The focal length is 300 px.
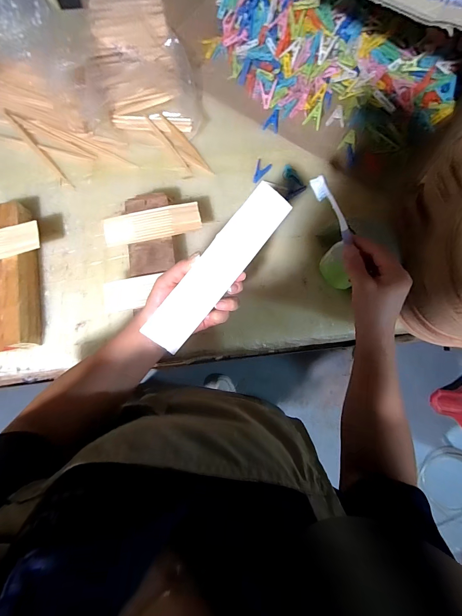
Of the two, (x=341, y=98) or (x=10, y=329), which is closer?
(x=10, y=329)

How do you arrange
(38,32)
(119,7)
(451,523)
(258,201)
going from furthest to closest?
(451,523) > (119,7) > (38,32) > (258,201)

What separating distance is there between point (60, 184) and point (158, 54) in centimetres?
34.4

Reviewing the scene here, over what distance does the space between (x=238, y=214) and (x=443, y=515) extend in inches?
68.36

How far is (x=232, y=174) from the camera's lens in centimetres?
64.7

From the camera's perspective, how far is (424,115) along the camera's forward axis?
653mm

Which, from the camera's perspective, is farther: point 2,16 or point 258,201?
point 2,16

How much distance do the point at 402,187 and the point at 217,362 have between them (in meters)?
0.967

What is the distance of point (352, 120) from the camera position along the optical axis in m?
0.663

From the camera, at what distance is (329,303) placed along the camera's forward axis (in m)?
0.585

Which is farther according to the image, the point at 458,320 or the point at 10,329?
the point at 10,329

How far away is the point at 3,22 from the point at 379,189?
2.552ft

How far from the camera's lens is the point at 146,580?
175mm

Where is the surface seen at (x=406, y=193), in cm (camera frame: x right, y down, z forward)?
(34.2, -22.3, 58.2)

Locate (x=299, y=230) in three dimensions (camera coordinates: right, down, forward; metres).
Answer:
(0.142, -0.162, 0.621)

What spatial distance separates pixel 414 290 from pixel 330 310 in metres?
0.144

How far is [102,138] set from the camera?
0.657 metres

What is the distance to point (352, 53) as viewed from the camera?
0.642 meters

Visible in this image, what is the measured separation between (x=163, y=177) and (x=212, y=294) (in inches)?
15.57

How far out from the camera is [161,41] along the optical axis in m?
0.621

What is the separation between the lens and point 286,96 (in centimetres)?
66.4

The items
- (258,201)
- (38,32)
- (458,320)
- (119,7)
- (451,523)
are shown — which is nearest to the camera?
(258,201)

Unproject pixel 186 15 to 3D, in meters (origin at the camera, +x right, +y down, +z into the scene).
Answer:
(-0.091, -0.598, 0.610)
